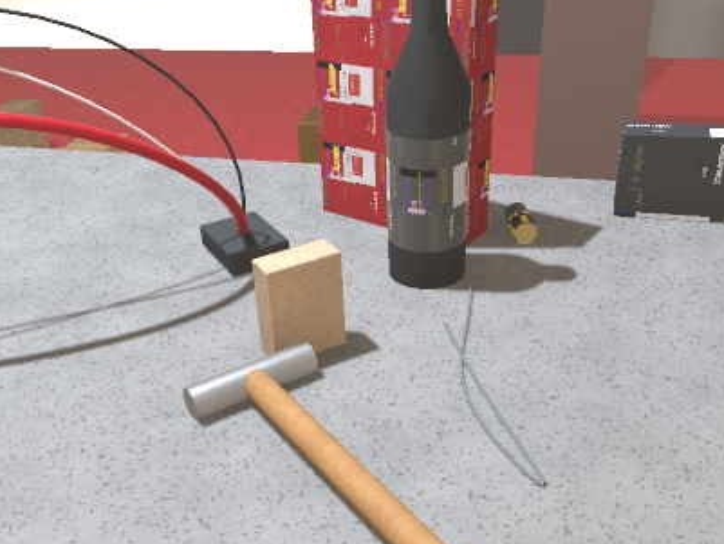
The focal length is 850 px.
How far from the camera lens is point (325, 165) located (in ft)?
3.172

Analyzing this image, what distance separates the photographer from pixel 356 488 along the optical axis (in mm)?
550

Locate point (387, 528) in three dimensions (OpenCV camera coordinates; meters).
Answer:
(0.016, 0.161, 0.523)

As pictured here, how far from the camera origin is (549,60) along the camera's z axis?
2.731 metres

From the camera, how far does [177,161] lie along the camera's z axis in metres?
0.762

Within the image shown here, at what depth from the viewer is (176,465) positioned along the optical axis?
60.9cm

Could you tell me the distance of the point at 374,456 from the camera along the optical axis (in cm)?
61.3

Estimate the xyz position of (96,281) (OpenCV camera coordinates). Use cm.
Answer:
(-27.6, 1.0, 86.5)

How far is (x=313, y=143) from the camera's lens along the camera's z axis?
7.018ft

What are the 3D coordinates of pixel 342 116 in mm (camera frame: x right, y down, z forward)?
(-22, -166, 924)

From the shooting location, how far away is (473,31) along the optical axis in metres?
0.800

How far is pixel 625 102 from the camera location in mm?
2732
